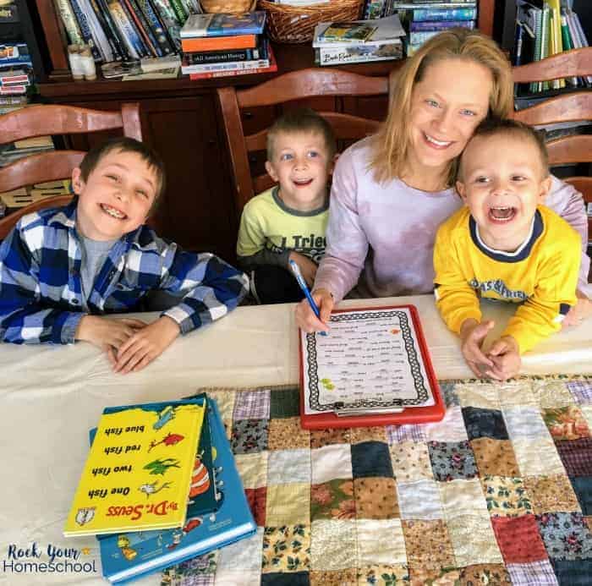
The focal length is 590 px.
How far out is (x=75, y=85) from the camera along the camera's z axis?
6.68 feet

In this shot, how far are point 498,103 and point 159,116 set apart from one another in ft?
4.39

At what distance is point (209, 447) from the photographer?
82 centimetres

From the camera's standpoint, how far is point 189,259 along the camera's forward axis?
124 cm

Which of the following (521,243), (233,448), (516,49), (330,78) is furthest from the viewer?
(516,49)

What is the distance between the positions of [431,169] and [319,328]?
50 cm

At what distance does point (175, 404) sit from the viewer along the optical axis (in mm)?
878

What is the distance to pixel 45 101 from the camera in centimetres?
215

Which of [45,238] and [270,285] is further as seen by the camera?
[270,285]

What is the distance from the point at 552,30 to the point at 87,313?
5.92 ft

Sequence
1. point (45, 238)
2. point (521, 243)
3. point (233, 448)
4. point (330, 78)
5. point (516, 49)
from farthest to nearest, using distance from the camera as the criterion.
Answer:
point (516, 49)
point (330, 78)
point (45, 238)
point (521, 243)
point (233, 448)

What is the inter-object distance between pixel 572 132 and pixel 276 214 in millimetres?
1315

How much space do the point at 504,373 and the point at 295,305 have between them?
0.40 m

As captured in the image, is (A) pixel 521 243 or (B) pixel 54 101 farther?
(B) pixel 54 101

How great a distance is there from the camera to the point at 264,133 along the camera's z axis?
4.91 ft

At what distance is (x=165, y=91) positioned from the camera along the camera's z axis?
2.08 m

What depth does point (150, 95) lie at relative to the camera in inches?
82.4

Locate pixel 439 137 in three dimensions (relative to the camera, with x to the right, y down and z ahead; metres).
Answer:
(0.29, -0.32, 1.20)

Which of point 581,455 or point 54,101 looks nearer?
point 581,455

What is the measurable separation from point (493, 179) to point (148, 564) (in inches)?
31.6

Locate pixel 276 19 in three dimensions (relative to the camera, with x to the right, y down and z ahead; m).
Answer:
(-0.07, -0.97, 2.08)

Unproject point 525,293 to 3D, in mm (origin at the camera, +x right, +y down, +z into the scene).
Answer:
(411, 0, 1047)

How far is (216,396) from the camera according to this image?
0.93 metres
